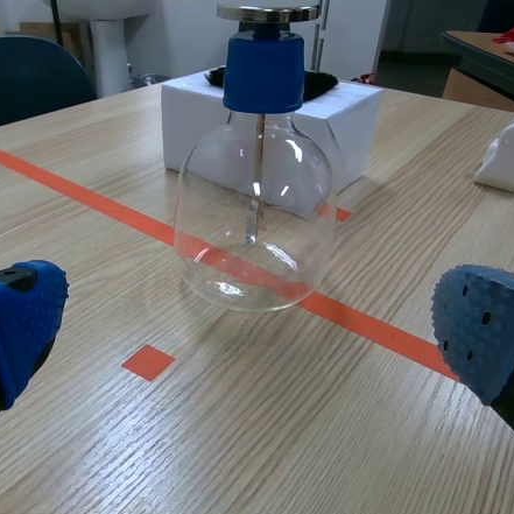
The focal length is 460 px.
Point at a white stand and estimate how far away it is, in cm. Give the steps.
Pixel: (110, 47)
Opposite edges: (95, 59), (126, 55)
Span in pixels = √((126 − 95)² + (59 − 55)²) = 31 px
Physical span ≈ 15.1 cm
Distance = focal length × physical span / span in pixels = 460 × 15.1 / 31 = 224.1 cm
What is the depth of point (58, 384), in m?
0.225
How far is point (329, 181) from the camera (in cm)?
24.6
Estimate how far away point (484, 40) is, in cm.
112.3
